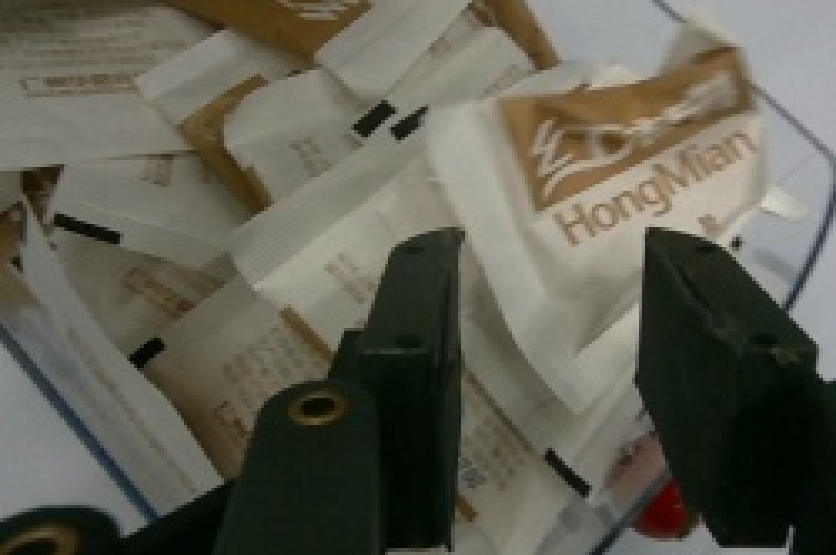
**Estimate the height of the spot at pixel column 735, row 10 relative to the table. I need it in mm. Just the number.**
0

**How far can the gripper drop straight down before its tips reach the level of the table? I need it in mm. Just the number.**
62

